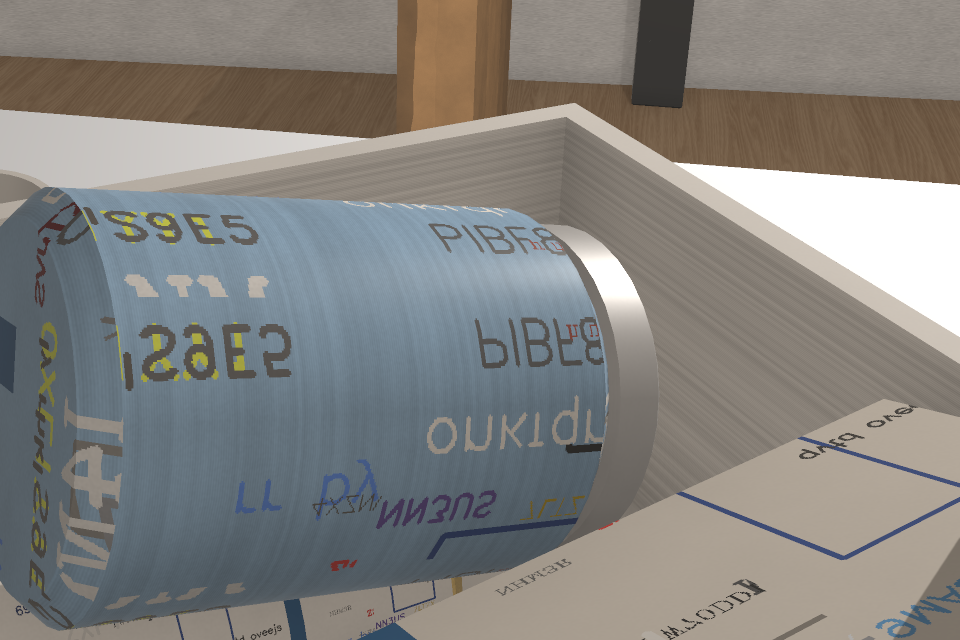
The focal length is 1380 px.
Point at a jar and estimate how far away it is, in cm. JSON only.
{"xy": [302, 398], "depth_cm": 25.4}
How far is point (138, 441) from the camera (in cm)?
23.7
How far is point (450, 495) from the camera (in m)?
0.278
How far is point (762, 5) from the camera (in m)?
2.799
